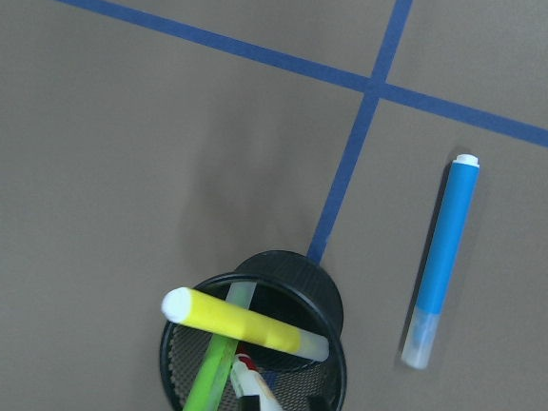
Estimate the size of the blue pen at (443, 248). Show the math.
Real span ≈ 13.4 cm
Opposite edges: (412, 367), (468, 154)
Span in the image = √((468 - 412)² + (367 - 154)²) = 220 px
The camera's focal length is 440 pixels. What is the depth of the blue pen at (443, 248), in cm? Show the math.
Distance = focal length · real span / span in the image = 440 · 13.4 / 220 = 26.8 cm
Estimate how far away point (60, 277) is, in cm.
33.7
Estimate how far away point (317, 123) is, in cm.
29.2
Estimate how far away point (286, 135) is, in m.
0.297
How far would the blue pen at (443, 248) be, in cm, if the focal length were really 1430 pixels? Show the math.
Distance = focal length · real span / span in the image = 1430 · 13.4 / 220 = 87.1 cm
